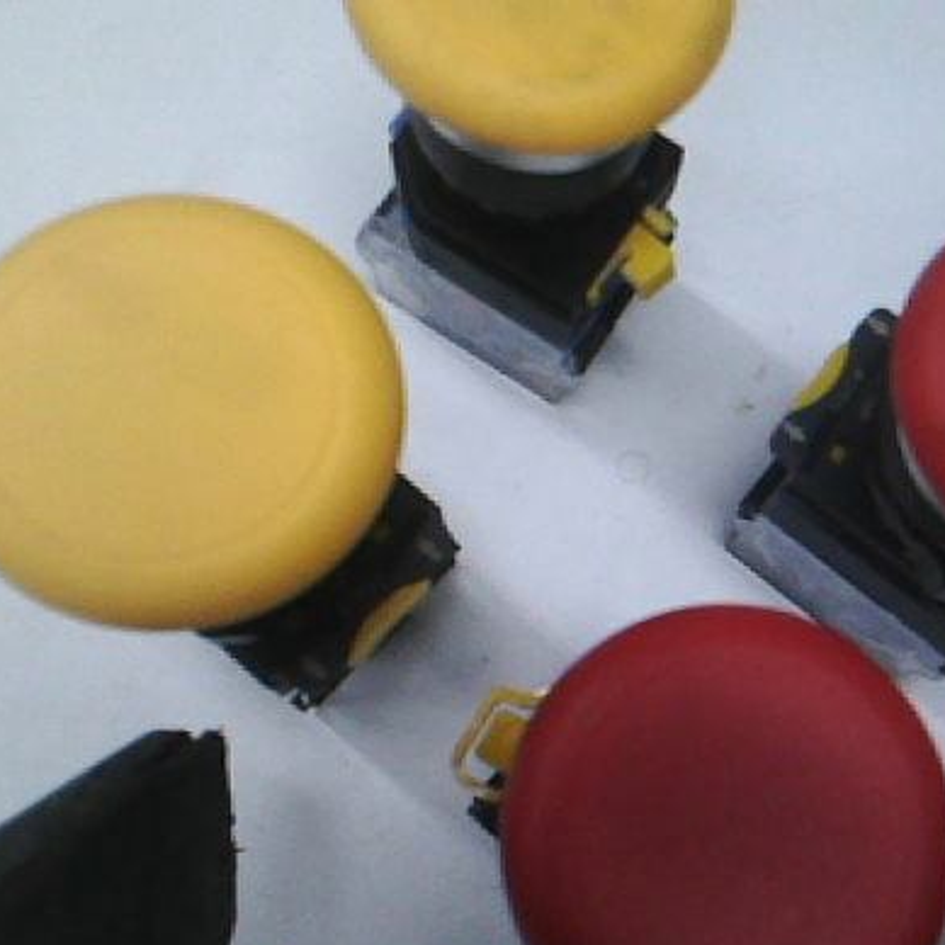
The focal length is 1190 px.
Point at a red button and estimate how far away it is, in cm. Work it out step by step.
Pixel: (730, 812)
Edge pixels: (529, 942), (928, 742)
Size in the image = sqrt((928 - 529)^2 + (942 - 742)^2) = 446 px
True size: about 3.7 cm
Distance from the camera = focal length * true size / size in the image = 1190 * 3.7 / 446 = 9.9 cm
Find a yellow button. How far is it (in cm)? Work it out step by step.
Pixel: (168, 402)
Edge pixels: (166, 197), (166, 625)
Size in the image = 625 - 197 = 428 px
True size: about 3.7 cm
Distance from the camera = focal length * true size / size in the image = 1190 * 3.7 / 428 = 10.3 cm
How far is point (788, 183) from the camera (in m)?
0.20
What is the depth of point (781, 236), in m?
0.19
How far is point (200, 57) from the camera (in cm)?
18.7
